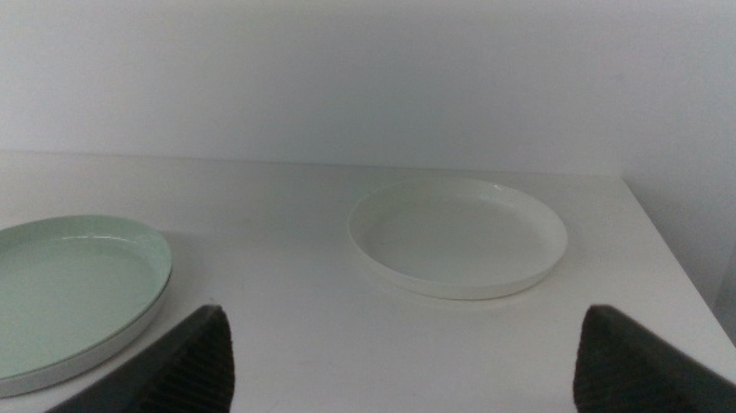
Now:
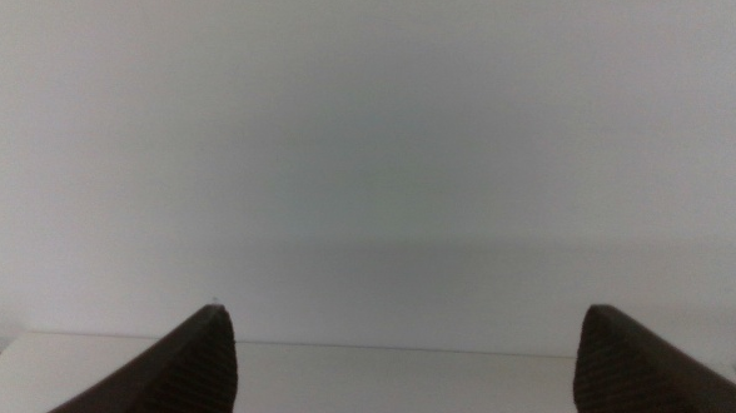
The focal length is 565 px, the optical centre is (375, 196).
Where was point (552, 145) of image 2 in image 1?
out of view
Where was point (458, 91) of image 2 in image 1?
out of view
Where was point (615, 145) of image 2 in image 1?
out of view
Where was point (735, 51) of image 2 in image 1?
out of view
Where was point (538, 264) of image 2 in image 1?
[423, 37]
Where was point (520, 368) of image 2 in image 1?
[395, 172]
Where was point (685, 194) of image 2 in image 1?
out of view
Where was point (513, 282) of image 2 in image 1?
[395, 62]
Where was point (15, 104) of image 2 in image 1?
out of view
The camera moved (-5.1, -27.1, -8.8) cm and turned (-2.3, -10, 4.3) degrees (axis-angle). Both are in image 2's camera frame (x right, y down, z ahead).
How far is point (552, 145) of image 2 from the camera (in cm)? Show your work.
Same point in image 1: out of view, so can't triangulate
Depth by eye ~ 57.5 cm
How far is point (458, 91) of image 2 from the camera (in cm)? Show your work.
Same point in image 1: out of view, so can't triangulate
Depth by eye ~ 56.5 cm
